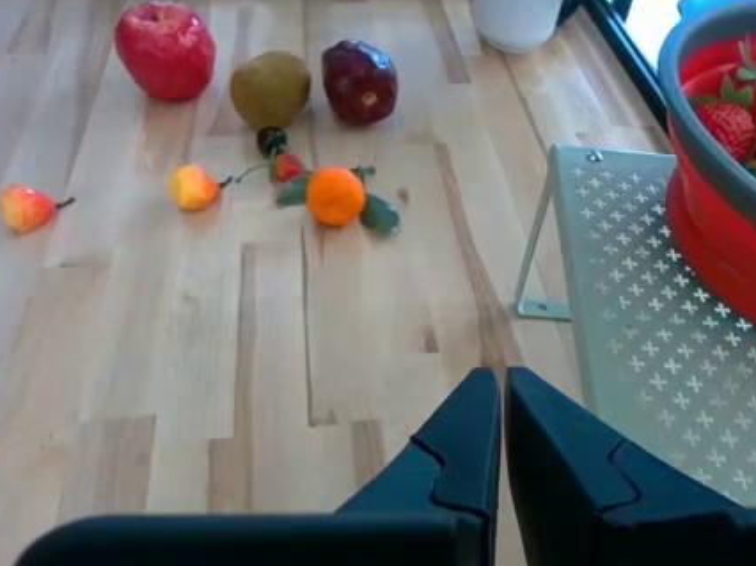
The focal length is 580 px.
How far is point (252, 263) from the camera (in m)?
0.417
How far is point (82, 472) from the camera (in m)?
0.315
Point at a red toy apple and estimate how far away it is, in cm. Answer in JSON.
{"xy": [164, 39], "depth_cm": 47.5}
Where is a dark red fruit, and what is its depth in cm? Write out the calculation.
Pixel: (361, 75)
Edge pixels: (359, 41), (359, 125)
Span in pixels = 125 − 41 = 84 px
Actual span ≈ 7.0 cm
Depth = focal length × actual span ÷ span in pixels = 580 × 7.0 ÷ 84 = 48.3 cm
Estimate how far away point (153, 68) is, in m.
0.481
